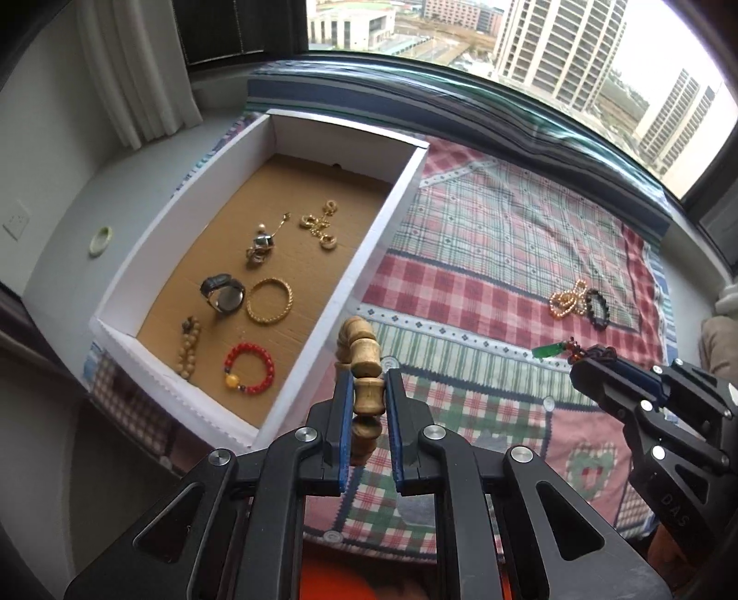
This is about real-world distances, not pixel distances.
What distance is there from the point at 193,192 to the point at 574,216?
0.735 metres

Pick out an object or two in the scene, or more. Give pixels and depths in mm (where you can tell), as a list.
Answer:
- gold bangle (270,300)
- black bead bracelet (598,309)
- white box (369,249): 300 mm
- red bead bracelet (249,374)
- patchwork cloth (485,259): 419 mm
- wooden bead bracelet (362,360)

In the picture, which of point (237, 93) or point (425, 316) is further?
point (237, 93)

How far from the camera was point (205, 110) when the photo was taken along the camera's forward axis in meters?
0.614

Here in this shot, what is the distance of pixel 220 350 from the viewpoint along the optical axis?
343mm

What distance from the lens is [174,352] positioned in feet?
1.103

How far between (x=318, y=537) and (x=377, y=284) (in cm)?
34.5

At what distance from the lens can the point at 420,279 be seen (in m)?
0.401

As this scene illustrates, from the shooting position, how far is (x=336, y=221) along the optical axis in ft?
1.422

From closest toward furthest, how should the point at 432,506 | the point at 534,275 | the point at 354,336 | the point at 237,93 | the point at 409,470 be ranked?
the point at 409,470, the point at 354,336, the point at 432,506, the point at 534,275, the point at 237,93

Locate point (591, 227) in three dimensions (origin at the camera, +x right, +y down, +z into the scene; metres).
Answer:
(0.507, -0.176, 0.477)

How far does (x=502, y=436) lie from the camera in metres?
0.315

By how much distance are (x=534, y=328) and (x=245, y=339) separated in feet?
1.363

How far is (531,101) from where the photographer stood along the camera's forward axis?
18.79 inches

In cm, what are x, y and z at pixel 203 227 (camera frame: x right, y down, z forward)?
(-27.7, -13.4, 41.6)

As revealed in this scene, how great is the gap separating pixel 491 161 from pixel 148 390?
0.694m

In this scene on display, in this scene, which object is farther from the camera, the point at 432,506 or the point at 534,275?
the point at 534,275

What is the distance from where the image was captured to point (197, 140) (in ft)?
1.806
